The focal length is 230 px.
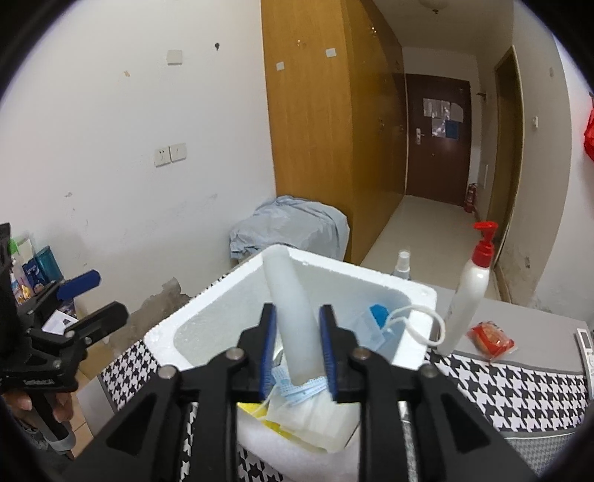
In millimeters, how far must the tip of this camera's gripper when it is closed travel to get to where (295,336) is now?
22

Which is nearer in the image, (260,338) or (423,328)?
(260,338)

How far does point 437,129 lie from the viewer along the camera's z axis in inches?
101.84

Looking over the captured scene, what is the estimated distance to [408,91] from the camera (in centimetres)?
252.4

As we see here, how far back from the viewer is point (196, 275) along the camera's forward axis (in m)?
1.206

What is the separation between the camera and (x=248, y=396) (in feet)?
0.210

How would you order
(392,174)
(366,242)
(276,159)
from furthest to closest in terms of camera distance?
(392,174)
(366,242)
(276,159)

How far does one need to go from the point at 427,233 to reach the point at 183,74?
8.363ft

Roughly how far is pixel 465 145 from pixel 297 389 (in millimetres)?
3781

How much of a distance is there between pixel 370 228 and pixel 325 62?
131.8cm

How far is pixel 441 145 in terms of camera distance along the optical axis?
266.5 cm

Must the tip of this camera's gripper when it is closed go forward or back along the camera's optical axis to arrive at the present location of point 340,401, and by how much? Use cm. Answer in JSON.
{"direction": "back", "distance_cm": 6.4}

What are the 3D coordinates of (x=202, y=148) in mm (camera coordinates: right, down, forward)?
(-499, -545, 1025)

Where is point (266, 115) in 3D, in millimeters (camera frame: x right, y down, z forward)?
(-213, -918, 1323)

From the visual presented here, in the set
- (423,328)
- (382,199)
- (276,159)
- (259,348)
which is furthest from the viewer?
(382,199)

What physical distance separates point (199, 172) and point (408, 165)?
10.602 feet

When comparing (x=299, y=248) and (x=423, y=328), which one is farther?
(x=299, y=248)

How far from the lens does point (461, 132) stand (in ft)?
7.780

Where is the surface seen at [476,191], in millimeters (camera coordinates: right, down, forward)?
(2636, -903, 2495)

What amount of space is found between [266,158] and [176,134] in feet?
2.246

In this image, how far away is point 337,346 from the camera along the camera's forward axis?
0.278 feet

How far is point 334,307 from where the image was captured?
22.3 cm

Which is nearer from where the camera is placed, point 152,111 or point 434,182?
point 152,111

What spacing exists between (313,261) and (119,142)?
1.000m

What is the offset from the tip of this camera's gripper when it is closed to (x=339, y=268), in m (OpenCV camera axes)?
(0.037, -0.021, 0.078)

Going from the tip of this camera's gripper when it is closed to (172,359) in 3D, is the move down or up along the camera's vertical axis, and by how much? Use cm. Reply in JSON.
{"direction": "down", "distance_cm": 3.6}

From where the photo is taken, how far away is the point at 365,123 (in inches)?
49.78
